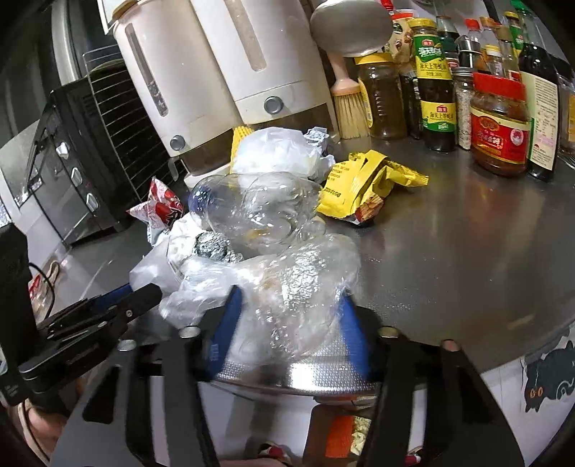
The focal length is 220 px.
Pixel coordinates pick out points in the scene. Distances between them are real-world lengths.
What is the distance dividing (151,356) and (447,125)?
13.57 inches

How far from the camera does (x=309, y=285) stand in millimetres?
107

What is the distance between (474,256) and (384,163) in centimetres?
10.6

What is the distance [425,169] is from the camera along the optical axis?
0.208 metres

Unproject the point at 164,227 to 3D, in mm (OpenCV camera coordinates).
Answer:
(-149, -10, 239)

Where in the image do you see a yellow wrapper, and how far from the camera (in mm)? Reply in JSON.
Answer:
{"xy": [370, 183], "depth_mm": 163}

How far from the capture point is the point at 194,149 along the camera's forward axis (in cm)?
34.1

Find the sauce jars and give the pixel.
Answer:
[499,129]

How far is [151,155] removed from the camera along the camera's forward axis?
415 millimetres

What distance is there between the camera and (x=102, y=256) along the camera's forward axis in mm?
316

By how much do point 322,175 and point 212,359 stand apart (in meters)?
0.190

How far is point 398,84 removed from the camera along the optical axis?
0.235 meters

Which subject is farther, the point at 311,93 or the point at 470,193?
the point at 311,93

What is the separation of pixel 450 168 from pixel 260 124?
0.270 metres

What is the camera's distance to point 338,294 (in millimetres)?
106

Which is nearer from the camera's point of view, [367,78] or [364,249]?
[364,249]

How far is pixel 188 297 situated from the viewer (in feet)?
0.413

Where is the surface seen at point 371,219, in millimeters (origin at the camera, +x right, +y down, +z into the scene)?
(71, -14, 176)

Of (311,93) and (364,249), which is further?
(311,93)
